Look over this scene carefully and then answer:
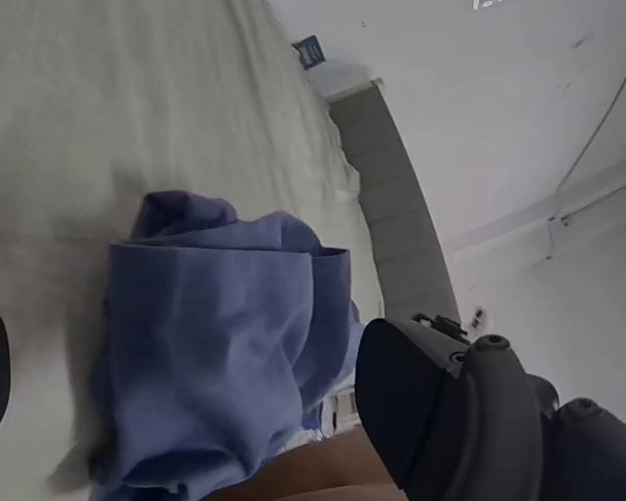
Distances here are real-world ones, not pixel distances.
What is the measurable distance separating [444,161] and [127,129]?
3109mm

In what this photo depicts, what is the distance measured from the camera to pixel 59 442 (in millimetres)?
100

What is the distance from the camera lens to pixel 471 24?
1.618 metres

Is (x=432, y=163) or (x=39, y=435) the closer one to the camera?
(x=39, y=435)

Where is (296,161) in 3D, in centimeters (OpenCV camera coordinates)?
(-2.2, -13.1, 57.6)

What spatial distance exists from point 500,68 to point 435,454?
245.7 cm

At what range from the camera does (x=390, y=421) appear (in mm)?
97

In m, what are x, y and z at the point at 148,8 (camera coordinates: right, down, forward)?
(-0.096, -0.149, 0.194)

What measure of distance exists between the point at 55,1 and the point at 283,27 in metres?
1.474

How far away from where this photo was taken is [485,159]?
3.178m

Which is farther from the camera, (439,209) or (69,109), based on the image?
(439,209)

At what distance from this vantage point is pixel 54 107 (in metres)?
0.108

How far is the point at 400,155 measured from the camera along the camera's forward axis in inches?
63.51

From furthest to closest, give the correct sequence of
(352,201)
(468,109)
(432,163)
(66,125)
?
1. (432,163)
2. (468,109)
3. (352,201)
4. (66,125)

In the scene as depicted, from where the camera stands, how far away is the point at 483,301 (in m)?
5.812

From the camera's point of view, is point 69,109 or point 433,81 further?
point 433,81

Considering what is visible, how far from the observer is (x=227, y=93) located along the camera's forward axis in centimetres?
31.4

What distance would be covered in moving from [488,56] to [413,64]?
49.6cm

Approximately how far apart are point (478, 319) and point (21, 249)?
2.324 ft

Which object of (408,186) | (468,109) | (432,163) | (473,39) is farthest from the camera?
(432,163)

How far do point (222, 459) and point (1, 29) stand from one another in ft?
0.551

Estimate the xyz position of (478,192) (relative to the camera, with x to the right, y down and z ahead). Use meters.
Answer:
(1.743, -0.497, 3.932)

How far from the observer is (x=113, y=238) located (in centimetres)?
13.6
